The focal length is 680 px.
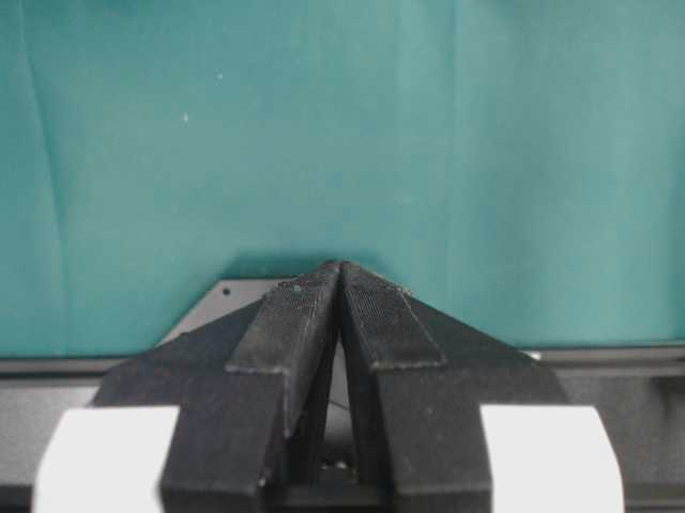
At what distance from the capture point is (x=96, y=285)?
43.2 cm

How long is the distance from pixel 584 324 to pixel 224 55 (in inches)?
11.23

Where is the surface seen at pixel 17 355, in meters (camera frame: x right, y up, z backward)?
(-0.204, -0.067, -0.443)

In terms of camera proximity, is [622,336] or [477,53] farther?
[622,336]

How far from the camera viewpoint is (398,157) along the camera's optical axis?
0.42m

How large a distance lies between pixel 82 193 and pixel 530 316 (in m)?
0.29

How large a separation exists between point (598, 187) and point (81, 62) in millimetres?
322

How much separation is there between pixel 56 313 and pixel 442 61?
0.946 feet

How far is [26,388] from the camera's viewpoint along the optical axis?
17.50 inches

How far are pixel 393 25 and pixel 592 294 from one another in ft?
0.70

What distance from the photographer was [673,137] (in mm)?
417

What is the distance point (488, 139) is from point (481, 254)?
7.3cm

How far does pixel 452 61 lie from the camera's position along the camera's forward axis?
1.318 feet

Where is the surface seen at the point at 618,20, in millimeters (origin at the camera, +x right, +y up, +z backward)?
(169, 136, -398)

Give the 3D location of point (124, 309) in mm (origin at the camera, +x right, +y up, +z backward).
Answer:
(-132, -37, -437)

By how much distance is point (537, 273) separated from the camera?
0.44 m

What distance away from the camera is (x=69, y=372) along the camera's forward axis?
44.4 cm

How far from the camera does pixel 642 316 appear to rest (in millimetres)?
446

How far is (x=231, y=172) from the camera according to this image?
416 mm
